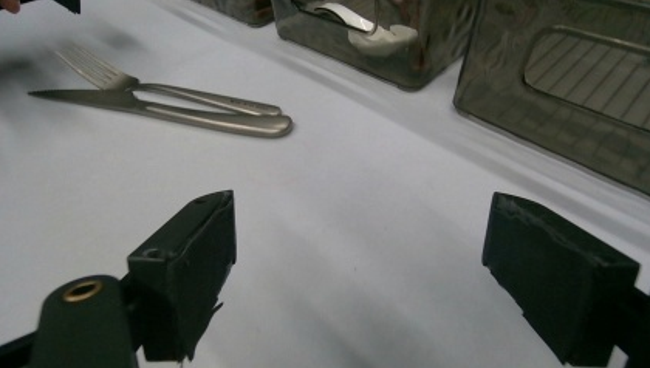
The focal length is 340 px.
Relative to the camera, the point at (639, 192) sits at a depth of 0.16 m.
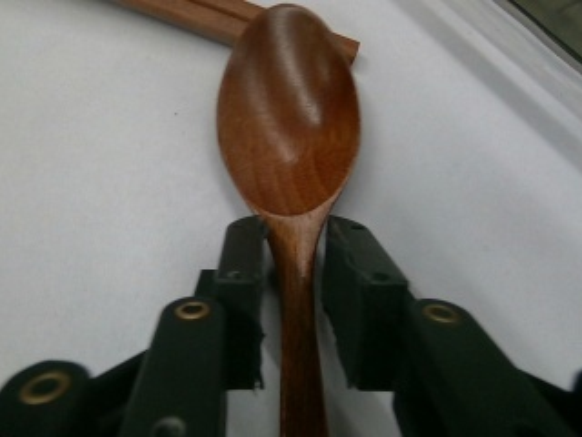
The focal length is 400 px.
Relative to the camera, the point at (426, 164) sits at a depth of 0.12 m.
